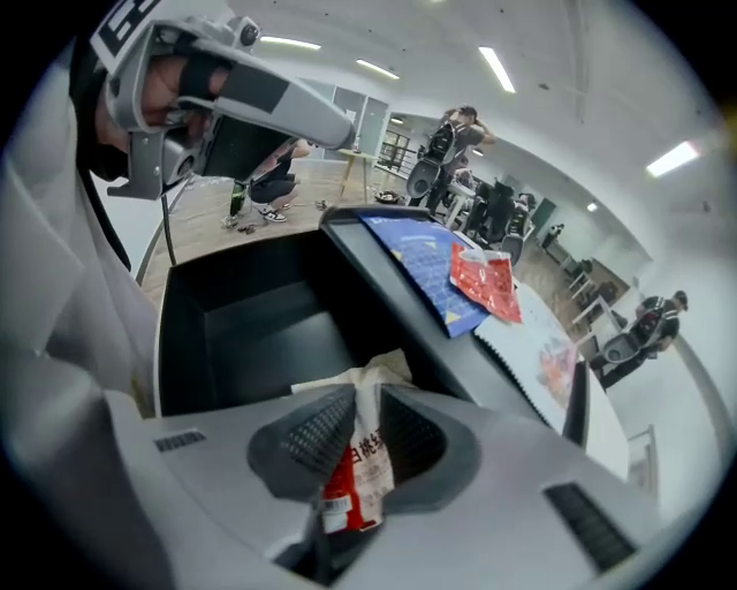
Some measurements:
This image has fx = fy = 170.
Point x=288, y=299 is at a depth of 13.7 cm.
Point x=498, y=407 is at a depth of 6.4 cm.
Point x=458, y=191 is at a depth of 171.3 cm.
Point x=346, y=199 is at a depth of 242.8 cm.
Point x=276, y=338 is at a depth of 11.5 cm.
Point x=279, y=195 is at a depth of 144.0 cm.
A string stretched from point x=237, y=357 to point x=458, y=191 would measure 234.8 cm.
